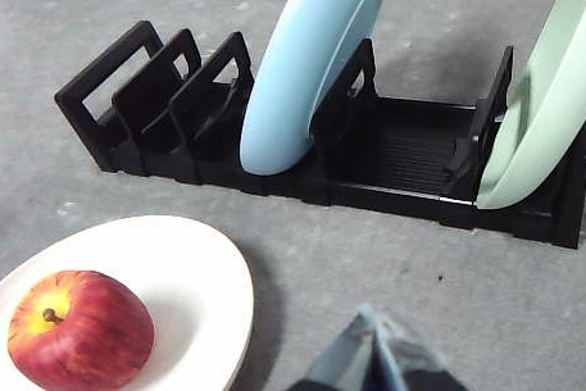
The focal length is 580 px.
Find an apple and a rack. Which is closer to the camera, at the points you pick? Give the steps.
Apple: pixel (80, 335), depth ≈ 30.3 cm
Rack: pixel (391, 159), depth ≈ 44.9 cm
Depths: 30.3 < 44.9
Closer: apple
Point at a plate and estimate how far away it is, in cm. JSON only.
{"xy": [198, 294], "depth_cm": 38.3}
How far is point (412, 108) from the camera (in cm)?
46.9
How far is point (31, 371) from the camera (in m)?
0.305
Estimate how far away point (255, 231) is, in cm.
42.7
